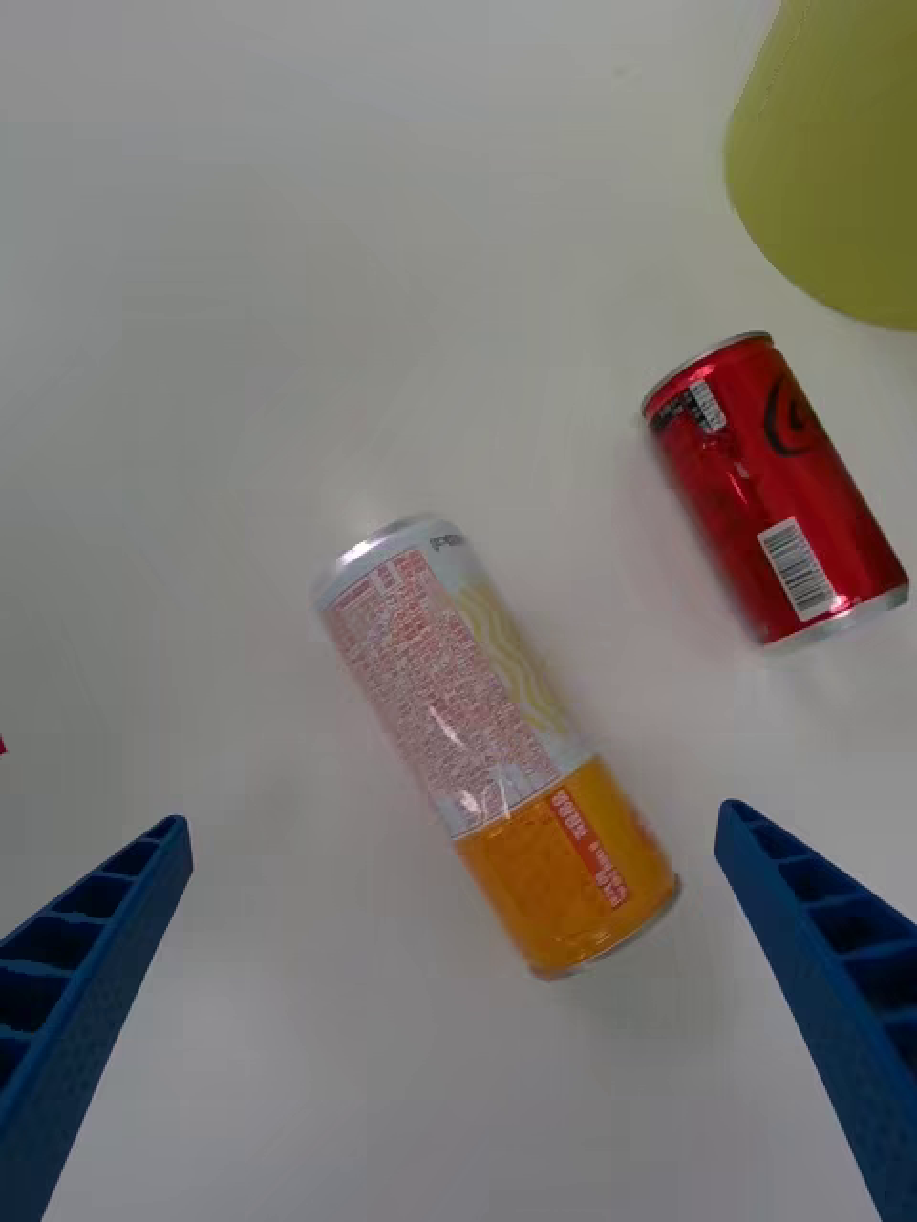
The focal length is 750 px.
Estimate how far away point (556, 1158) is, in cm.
22.6
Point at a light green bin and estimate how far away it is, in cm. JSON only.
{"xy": [839, 153], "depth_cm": 28.0}
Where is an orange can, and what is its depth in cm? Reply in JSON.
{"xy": [497, 745], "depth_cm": 20.4}
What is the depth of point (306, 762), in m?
0.25
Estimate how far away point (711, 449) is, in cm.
25.4
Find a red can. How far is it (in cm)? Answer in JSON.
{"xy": [774, 487], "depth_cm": 24.5}
